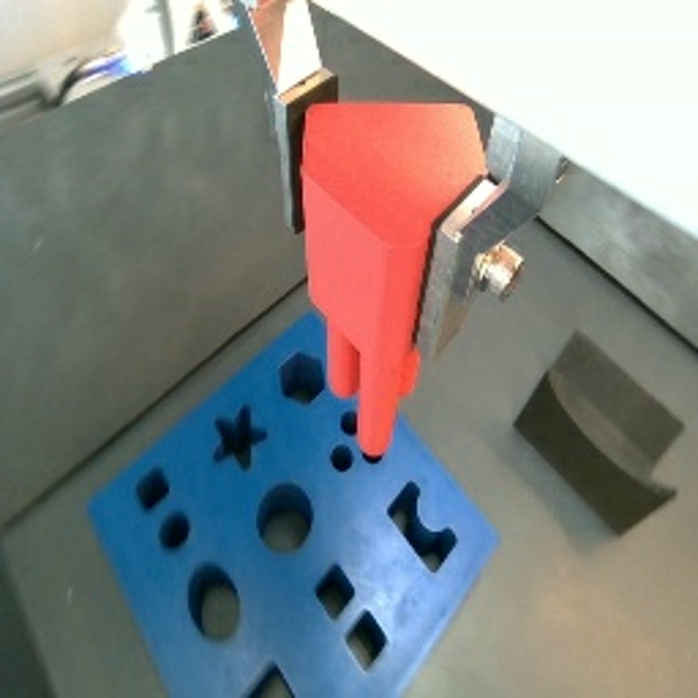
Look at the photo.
Can you tell how far the blue board located at (154, 527) is from the camera? 12.4in
Quick one: point (489, 344) or point (524, 143), which is farther out from the camera? point (489, 344)
Out of point (497, 323) and point (573, 554), which one is the farther away? point (497, 323)
